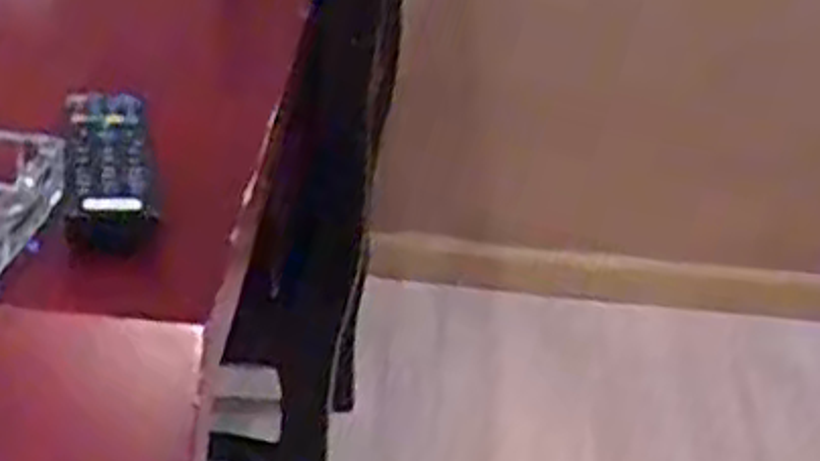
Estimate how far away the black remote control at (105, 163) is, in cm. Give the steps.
Edges: (110, 93), (113, 254)
Real size across the view ≈ 8.1 cm
Size in the image = √((113 − 110)² + (254 − 93)²) = 161 px
Focal length ≈ 1180 px
Depth = focal length × real size ÷ size in the image = 1180 × 8.1 ÷ 161 = 59.4 cm
